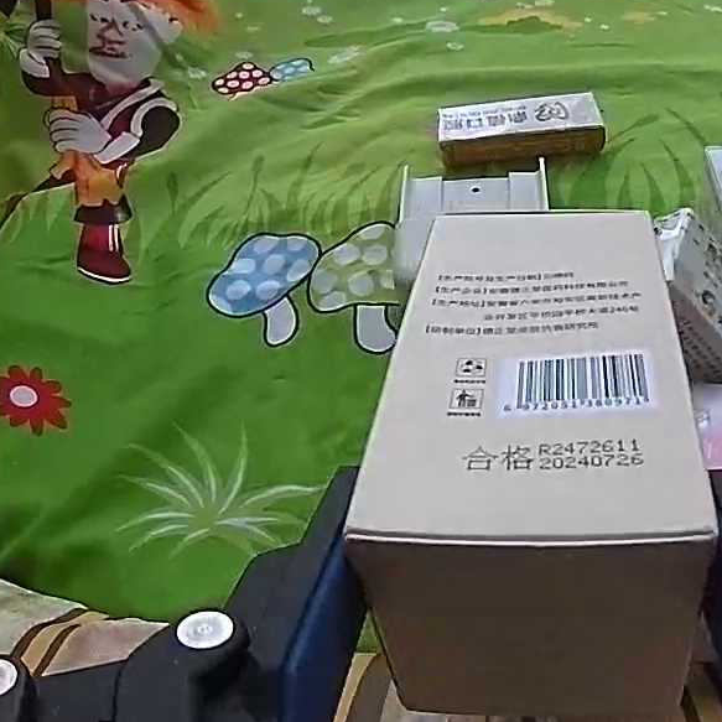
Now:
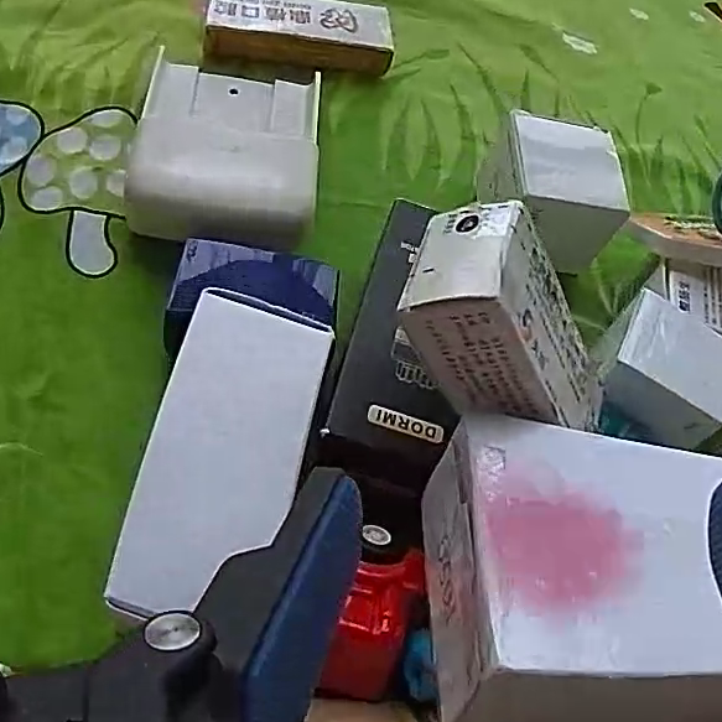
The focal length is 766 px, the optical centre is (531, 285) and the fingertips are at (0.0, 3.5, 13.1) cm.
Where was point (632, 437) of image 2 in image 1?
out of view
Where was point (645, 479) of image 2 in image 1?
out of view
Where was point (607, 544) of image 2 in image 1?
out of view
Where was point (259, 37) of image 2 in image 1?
[486, 142]
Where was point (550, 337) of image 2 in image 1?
out of view
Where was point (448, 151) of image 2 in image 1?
[671, 200]
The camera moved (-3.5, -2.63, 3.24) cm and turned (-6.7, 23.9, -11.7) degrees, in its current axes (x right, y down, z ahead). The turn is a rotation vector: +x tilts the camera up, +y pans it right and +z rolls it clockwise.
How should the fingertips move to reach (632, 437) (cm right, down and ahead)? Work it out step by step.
Match in image 1: out of view, so can't triangulate
Estimated depth ≈ 22.5 cm
Right of the camera = (x - centre x) × depth / focal length = (632 - 531) × 22.5 / 766 = 3.0 cm
Down from the camera = (y - centre y) × depth / focal length = (437 - 285) × 22.5 / 766 = 4.5 cm
From the fingertips = (right, down, depth) - fingertips = (3.0, 4.5, 22.5) - (0.0, 3.5, 13.1) = (3.0, 1.0, 9.4) cm
Between the fingers? no
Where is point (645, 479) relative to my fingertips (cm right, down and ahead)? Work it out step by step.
Match in image 1: out of view, so can't triangulate
Estimated depth ≈ 17.4 cm
Right of the camera ≈ 2.7 cm
Down from the camera ≈ 4.6 cm
From the fingertips = (right, down, depth) - fingertips = (2.7, 4.6, 17.4) - (0.0, 3.5, 13.1) = (2.7, 1.1, 4.3) cm
Between the fingers? no
